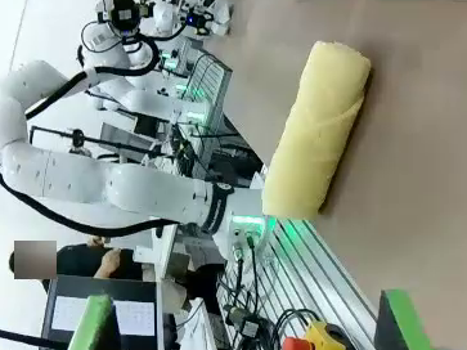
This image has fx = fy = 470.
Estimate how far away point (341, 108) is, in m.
0.532
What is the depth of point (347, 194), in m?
0.547
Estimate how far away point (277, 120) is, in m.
0.833
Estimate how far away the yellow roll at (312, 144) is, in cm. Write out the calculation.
Physical span ≈ 21.7 cm
Endpoints: (286, 217), (347, 47)
Span in pixels = √((347 − 286)² + (217 − 47)²) = 181 px
Distance from the camera = focal length × physical span ÷ span in pixels = 470 × 21.7 ÷ 181 = 56.3 cm
